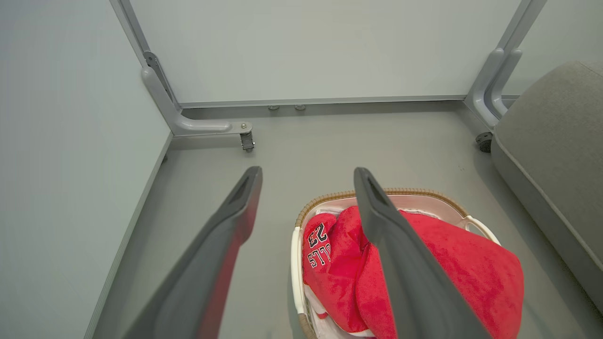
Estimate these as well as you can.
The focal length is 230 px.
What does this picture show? A gripper's two dark fingers reach over a basket with red fabric in it, on a grey floor surrounded by pale panels.
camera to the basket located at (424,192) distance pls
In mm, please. 408 millimetres.
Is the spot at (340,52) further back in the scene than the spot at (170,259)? Yes.
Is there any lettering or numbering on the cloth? Yes, there is dark lettering and a number on it.
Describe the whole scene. Two dark grey gripper fingers extend from the bottom of the view toward a light-coloured basket holding bright red fabric. The basket sits on a plain grey floor, with white panels on grey metal legs with casters behind it. A grey upholstered piece of furniture is partly visible on the right.
